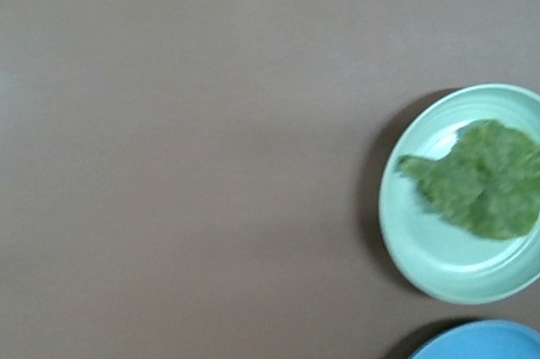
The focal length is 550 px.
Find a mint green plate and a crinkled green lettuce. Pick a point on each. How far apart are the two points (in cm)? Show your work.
Mint green plate: at (462, 268), depth ≈ 50.2 cm
Crinkled green lettuce: at (487, 185), depth ≈ 49.1 cm
Gap across the image ≈ 7.8 cm
Depth gap = 50.2 − 49.1 = 1.1 cm
Total distance = √(gap across the image² + depth gap²) = √(7.8² + 1.1²) = 7.9 cm
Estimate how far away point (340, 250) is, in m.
0.498
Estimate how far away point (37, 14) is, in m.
0.427
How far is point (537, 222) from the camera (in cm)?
50.7
